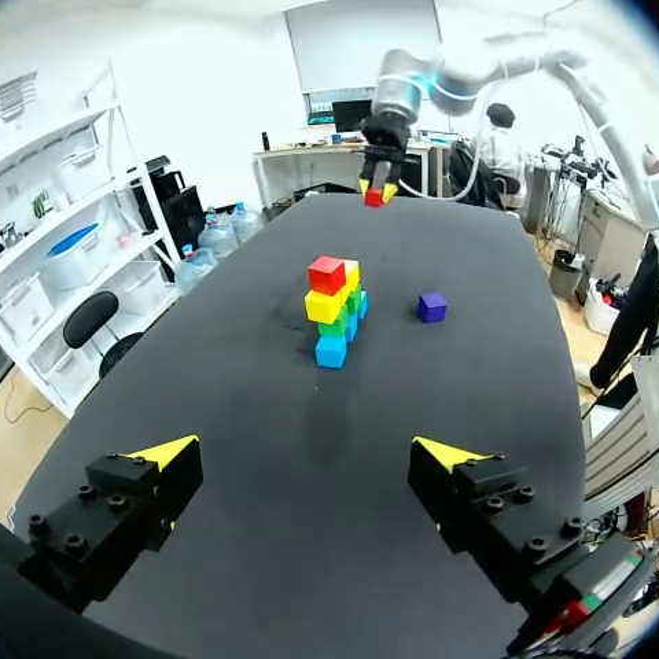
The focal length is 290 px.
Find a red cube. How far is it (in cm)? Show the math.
Location: (326, 271)
Opposite edges: (309, 275), (345, 275)
Span in pixels = 345 − 309 = 36 px
True span ≈ 4.0 cm
Distance from the camera = focal length × true span / span in pixels = 290 × 4.0 / 36 = 32.2 cm
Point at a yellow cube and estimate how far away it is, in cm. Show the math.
Location: (323, 308)
Opposite edges: (306, 307), (342, 307)
Span in pixels = 342 − 306 = 36 px
True span ≈ 4.0 cm
Distance from the camera = focal length × true span / span in pixels = 290 × 4.0 / 36 = 32.2 cm
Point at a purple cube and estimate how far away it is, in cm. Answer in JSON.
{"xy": [433, 302], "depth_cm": 37.2}
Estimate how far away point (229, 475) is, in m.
0.271
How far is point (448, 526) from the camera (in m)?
0.063
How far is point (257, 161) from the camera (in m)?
2.661
